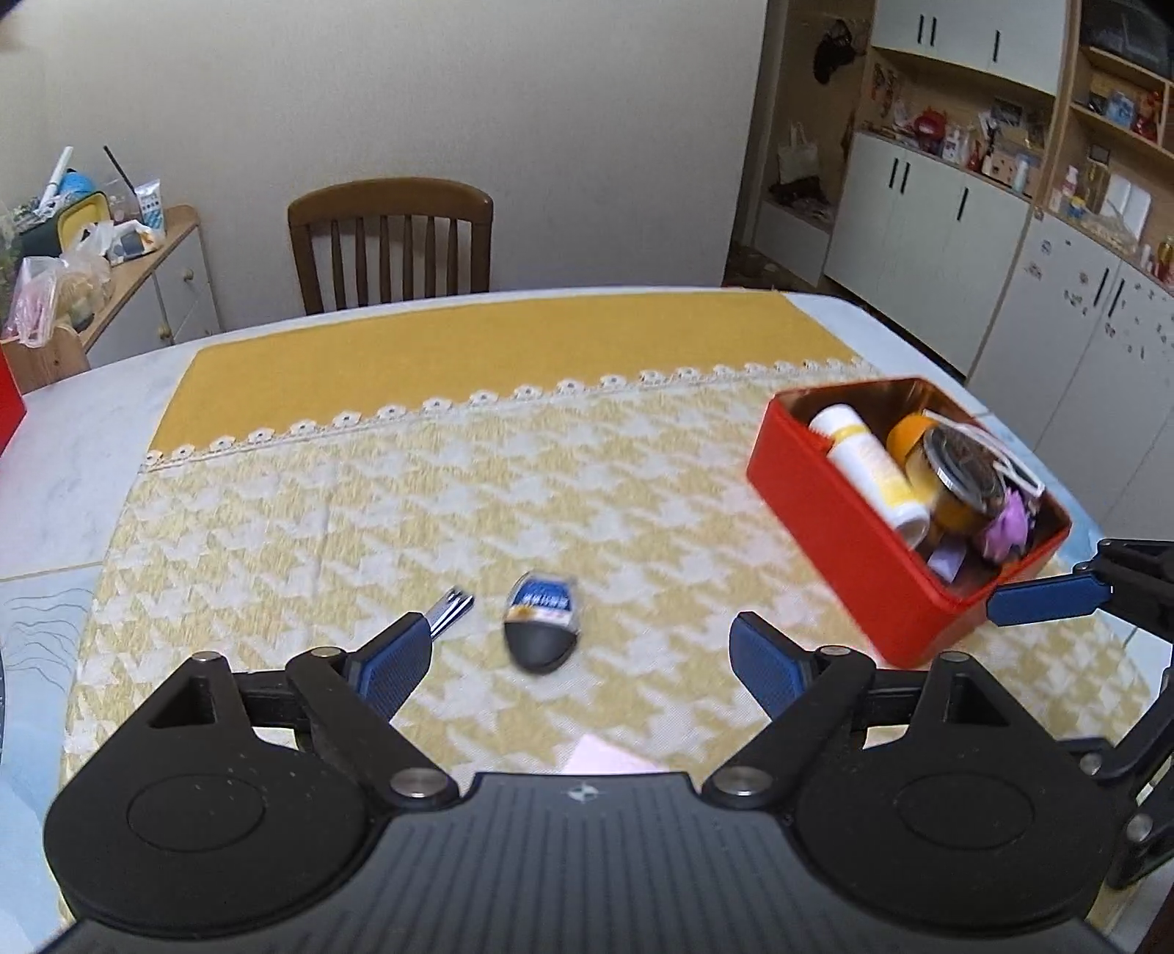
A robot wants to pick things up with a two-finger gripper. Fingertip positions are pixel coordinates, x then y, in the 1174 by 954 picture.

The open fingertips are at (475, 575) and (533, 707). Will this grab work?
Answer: No

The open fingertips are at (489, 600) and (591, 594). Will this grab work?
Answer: Yes

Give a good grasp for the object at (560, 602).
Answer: [[484, 620], [597, 629]]

